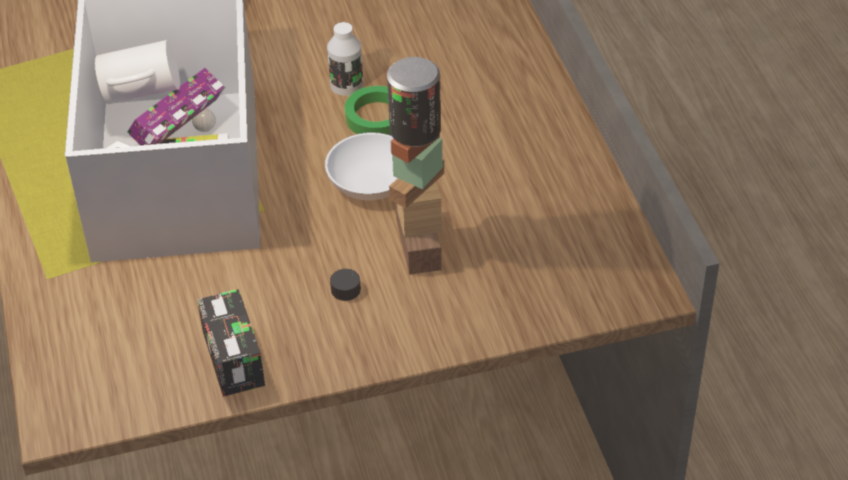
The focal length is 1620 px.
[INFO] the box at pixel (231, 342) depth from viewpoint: 7 feet
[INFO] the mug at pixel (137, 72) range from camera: 8 feet
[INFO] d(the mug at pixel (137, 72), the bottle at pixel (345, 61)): 1 foot
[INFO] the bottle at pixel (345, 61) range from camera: 9 feet
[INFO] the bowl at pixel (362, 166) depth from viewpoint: 9 feet
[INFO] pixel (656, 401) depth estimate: 9 feet
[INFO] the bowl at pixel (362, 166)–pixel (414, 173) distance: 1 foot
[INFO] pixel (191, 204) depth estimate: 8 feet
